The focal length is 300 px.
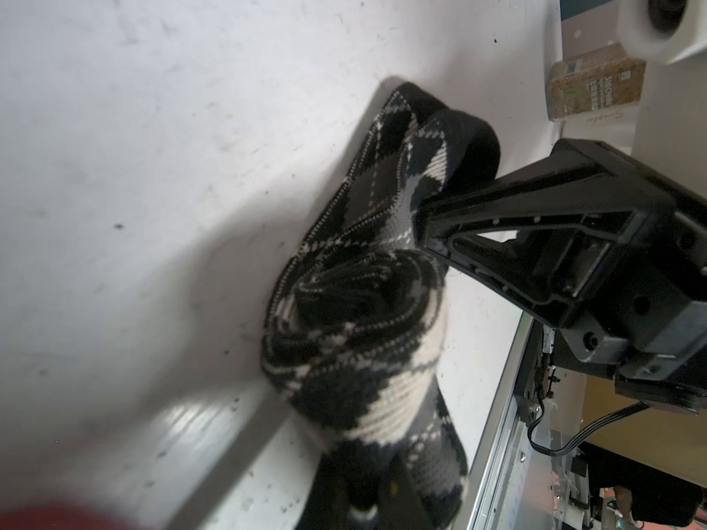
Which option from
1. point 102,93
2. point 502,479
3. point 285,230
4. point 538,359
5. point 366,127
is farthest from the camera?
point 538,359

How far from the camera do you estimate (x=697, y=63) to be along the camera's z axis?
8.9 cm

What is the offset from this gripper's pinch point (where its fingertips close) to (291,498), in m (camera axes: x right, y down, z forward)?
(-0.023, 0.028, 0.013)

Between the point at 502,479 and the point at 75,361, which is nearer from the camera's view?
the point at 75,361

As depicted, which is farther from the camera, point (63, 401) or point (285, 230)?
point (285, 230)

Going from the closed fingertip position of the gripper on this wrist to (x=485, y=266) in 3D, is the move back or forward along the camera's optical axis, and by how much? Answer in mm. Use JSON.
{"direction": "forward", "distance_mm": 47}

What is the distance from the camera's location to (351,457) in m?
0.068

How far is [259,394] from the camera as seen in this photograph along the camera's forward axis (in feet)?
0.312

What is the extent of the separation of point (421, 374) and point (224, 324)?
0.179ft

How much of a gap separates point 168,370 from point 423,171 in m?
0.105

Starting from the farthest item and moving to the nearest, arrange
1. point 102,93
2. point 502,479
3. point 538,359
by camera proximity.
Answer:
1. point 538,359
2. point 502,479
3. point 102,93

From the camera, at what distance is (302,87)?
0.092 meters

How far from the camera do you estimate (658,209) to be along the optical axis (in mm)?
107

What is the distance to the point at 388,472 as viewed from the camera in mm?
69

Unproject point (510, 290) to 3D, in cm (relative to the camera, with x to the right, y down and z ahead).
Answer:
(7.7, 1.2, 14.5)

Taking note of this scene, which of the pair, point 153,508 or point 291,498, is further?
point 291,498

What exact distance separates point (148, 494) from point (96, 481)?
0.013 m

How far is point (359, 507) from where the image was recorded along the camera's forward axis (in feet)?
0.231

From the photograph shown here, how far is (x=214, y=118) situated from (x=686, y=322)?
169mm

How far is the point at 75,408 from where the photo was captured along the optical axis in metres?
0.063

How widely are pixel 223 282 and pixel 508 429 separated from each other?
324 millimetres

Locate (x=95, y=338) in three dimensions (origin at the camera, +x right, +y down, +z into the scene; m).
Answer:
(-0.054, 0.014, 0.064)

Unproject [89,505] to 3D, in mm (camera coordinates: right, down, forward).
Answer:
(-57, 49, 67)

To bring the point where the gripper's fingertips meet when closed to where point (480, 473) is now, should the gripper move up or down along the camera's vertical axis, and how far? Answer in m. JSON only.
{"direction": "down", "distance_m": 0.115}

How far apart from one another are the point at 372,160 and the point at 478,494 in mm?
271

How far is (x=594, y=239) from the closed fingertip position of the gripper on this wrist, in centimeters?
11.5

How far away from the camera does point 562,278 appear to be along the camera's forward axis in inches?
5.29
